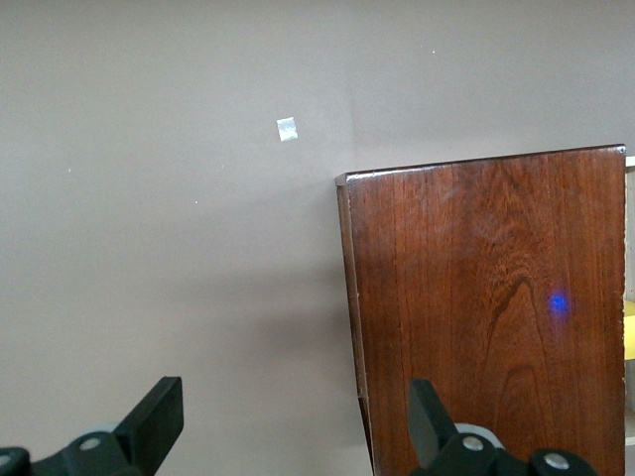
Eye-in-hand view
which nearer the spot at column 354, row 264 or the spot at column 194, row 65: the spot at column 354, row 264
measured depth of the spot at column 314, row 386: 59.5cm
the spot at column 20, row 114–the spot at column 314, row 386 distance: 57.5cm
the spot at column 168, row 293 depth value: 57.0cm
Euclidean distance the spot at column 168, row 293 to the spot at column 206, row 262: 7.6cm
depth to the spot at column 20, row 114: 53.0cm
